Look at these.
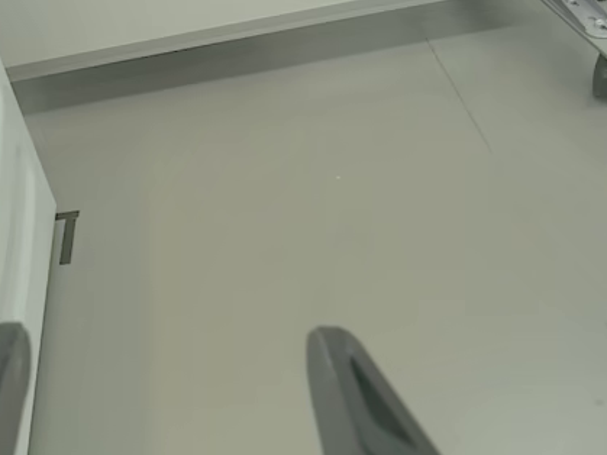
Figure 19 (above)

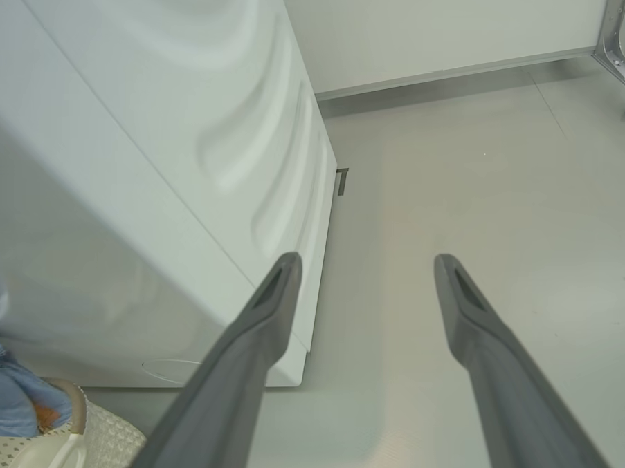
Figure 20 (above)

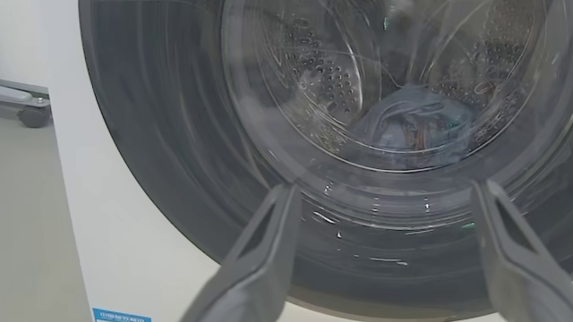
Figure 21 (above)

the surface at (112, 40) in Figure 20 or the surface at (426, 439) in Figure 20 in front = surface at (112, 40) in Figure 20
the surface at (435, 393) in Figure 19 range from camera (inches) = 21.5
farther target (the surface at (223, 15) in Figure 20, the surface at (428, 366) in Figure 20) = surface at (428, 366) in Figure 20
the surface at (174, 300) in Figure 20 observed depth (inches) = 10.2
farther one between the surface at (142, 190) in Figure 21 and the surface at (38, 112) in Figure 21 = surface at (38, 112) in Figure 21
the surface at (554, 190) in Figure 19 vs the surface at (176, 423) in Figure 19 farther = surface at (554, 190) in Figure 19
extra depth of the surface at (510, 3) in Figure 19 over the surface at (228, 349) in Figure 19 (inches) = 15.1
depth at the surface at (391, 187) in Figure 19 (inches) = 28.2
